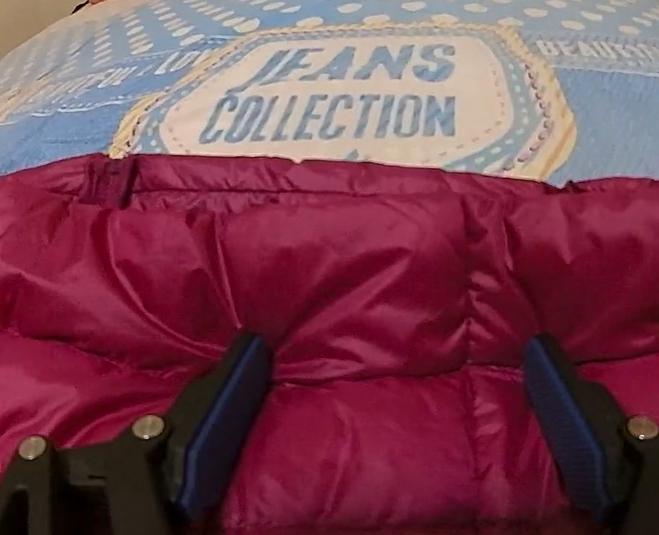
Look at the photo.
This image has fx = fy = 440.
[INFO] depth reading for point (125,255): 12.7 centimeters
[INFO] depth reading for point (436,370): 11.3 centimeters
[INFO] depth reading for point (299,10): 44.8 centimeters
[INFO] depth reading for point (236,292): 12.2 centimeters
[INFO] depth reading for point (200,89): 32.4 centimeters
